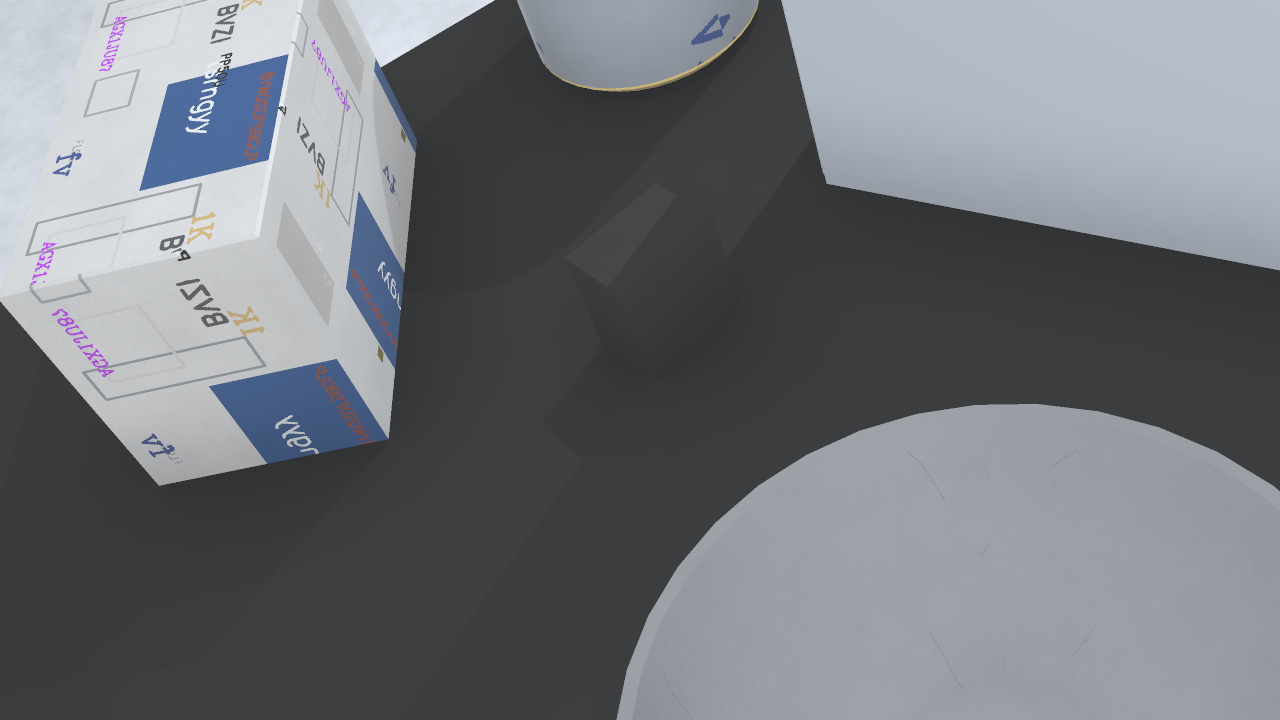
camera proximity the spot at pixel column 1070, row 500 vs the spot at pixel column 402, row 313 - the spot at pixel column 1070, row 500
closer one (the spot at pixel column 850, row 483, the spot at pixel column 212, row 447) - the spot at pixel column 850, row 483
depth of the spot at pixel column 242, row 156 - 0.366 m
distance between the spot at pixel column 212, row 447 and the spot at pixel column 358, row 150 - 0.091 m
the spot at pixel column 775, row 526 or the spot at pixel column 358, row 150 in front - the spot at pixel column 775, row 526
